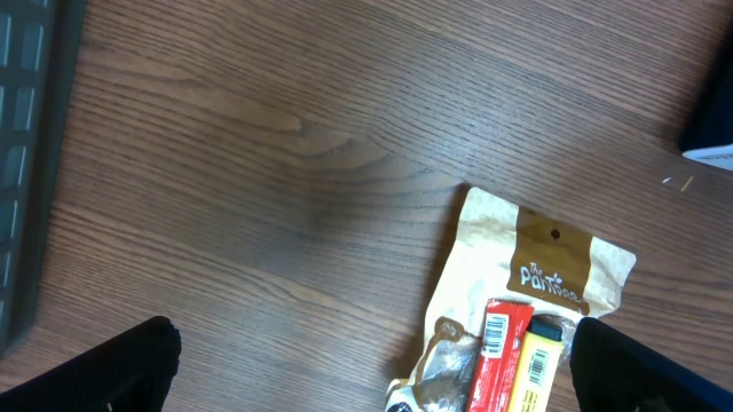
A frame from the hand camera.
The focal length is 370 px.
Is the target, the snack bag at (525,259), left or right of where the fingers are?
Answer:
right
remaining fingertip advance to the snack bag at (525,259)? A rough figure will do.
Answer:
0.15 m
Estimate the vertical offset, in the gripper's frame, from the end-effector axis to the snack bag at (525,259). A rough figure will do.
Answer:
down: 0.08 m
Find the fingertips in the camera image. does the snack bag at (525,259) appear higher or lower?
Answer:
higher
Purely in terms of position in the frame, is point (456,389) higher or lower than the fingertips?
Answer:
lower
